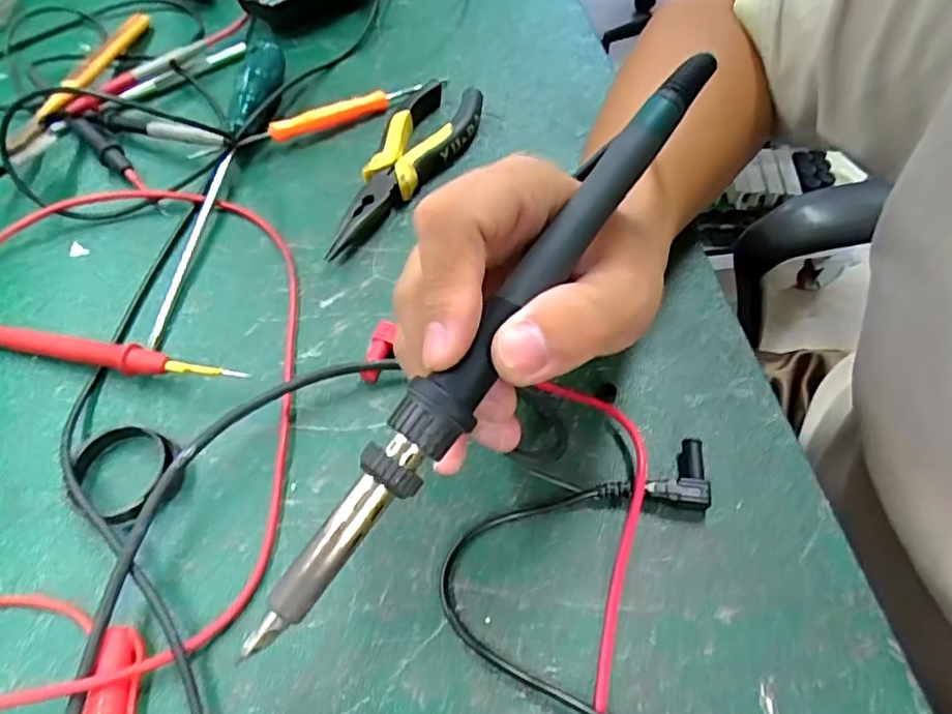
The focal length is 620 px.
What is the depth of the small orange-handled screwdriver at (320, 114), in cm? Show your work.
Edge pixels: (239, 140), (420, 88)
Real span across the view ≈ 11.9 cm
Span in the image = √((420 − 239)² + (140 − 88)²) = 188 px
Distance = focal length × real span ÷ span in the image = 620 × 11.9 ÷ 188 = 39.2 cm
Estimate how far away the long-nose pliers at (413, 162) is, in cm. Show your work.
Edge pixels: (330, 246), (482, 112)
Real span across the view ≈ 11.9 cm
Span in the image = √((482 − 330)² + (246 − 112)²) = 203 px
Distance = focal length × real span ÷ span in the image = 620 × 11.9 ÷ 203 = 36.3 cm
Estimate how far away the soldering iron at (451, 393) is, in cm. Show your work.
Edge pixels: (716, 68), (242, 651)
Real span across the view ≈ 22.3 cm
Span in the image = √((716 − 242)² + (651 − 68)²) = 751 px
Distance = focal length × real span ÷ span in the image = 620 × 22.3 ÷ 751 = 18.4 cm
